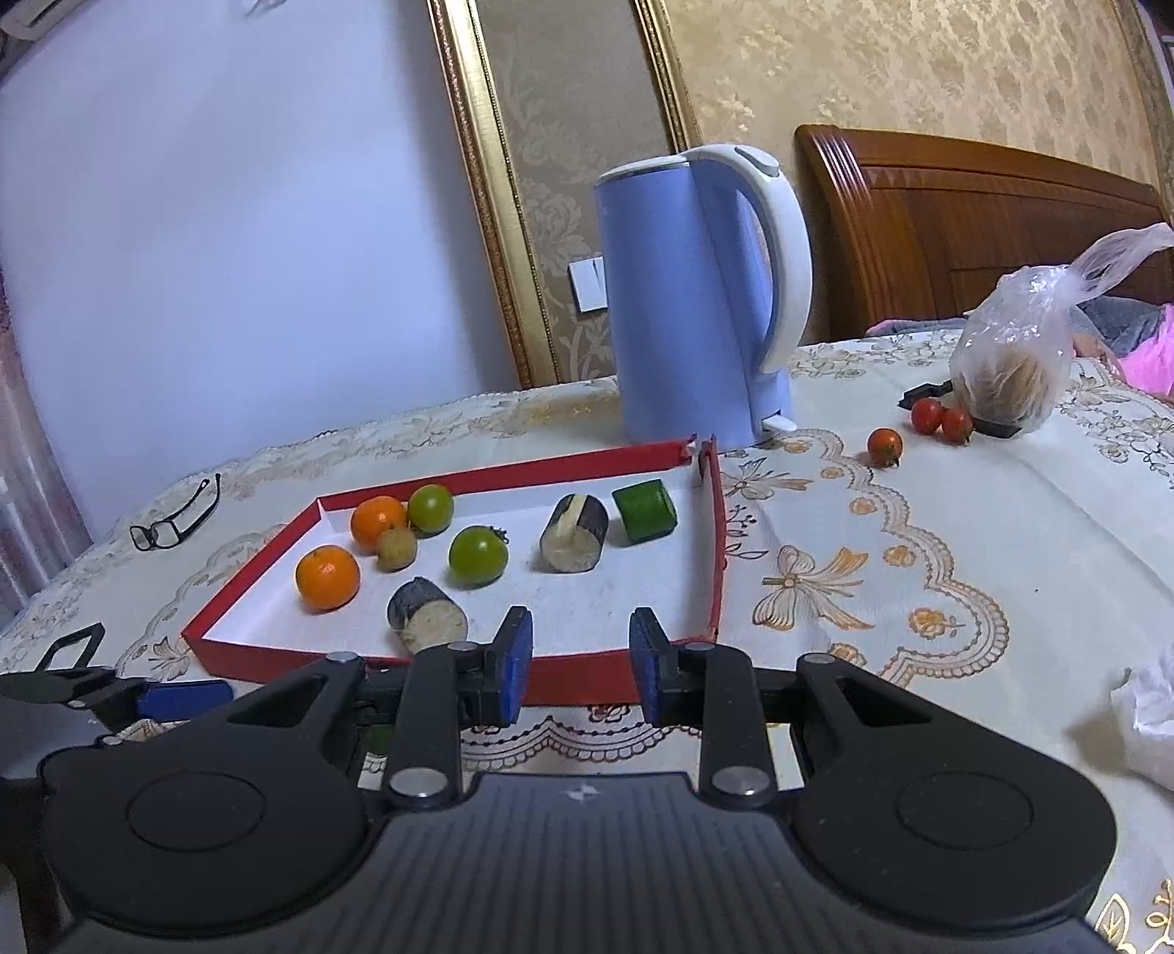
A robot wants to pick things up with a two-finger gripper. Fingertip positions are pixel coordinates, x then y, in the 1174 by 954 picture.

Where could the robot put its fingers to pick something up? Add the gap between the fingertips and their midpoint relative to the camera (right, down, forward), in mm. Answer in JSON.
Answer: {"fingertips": [[463, 594], [511, 544]], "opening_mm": 52, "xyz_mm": [-54, 47, 323]}

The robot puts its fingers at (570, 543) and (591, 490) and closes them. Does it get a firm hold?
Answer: No

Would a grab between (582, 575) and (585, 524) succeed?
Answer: Yes

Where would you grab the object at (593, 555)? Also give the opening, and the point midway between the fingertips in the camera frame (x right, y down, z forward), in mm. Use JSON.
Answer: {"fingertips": [[522, 557], [638, 556]], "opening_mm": 71, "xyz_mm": [-1, 39, 312]}

